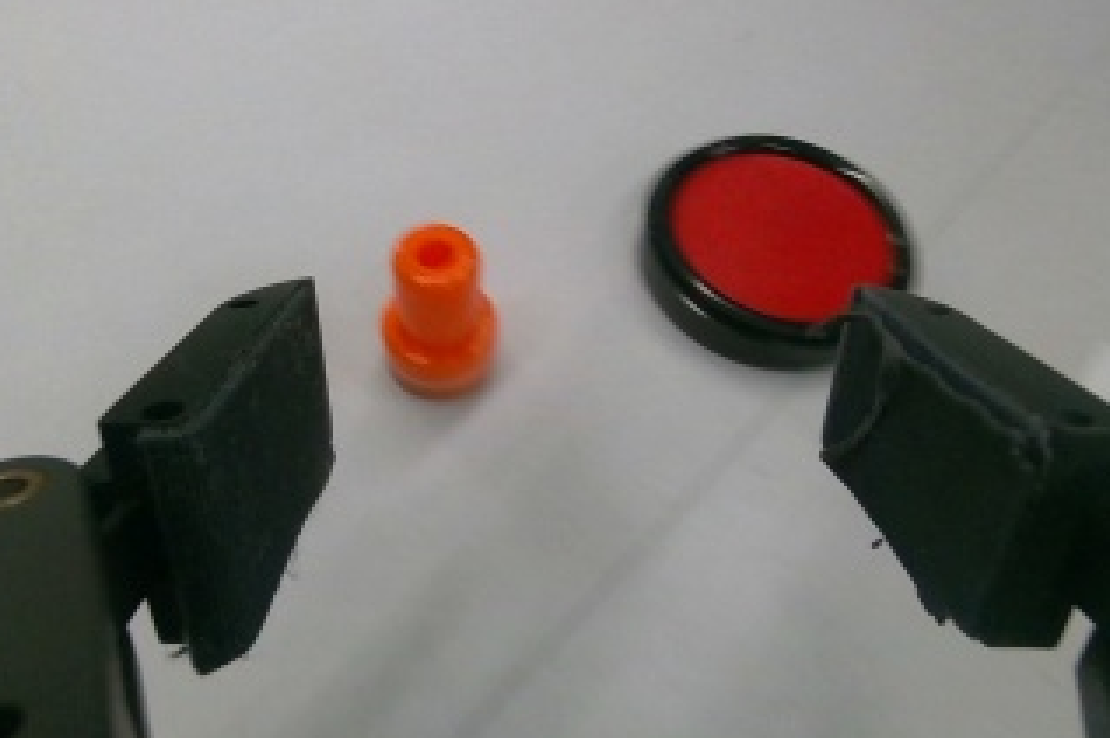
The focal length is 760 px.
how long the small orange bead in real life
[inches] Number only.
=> 1.5
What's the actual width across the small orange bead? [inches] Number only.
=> 0.9
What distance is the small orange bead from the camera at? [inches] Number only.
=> 6.2
